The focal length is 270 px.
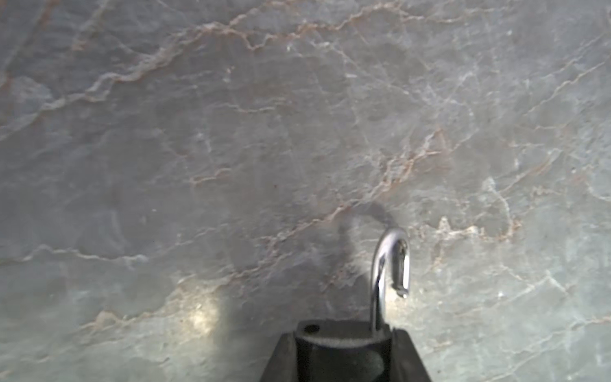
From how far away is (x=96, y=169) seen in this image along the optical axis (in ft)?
0.317

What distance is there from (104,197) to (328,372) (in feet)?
0.290

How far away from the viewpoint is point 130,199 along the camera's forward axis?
0.098m

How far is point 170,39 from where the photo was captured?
9.4 centimetres

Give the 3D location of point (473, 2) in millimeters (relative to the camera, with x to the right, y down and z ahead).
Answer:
(65, -68, 99)

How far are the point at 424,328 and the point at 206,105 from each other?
0.382ft

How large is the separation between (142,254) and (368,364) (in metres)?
0.081

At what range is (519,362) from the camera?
115 millimetres

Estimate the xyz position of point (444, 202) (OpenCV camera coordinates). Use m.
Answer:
(0.057, 0.004, 0.105)

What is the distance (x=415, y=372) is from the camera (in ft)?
0.232

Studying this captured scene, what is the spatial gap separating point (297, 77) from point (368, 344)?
8.5 cm

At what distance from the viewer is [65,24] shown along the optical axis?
0.092 m

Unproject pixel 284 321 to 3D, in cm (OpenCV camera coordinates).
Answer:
(-0.7, 4.6, 10.5)

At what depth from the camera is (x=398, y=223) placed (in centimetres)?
10.5

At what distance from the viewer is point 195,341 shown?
0.340 feet

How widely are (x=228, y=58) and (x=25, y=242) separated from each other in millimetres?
84

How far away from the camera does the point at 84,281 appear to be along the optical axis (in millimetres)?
99
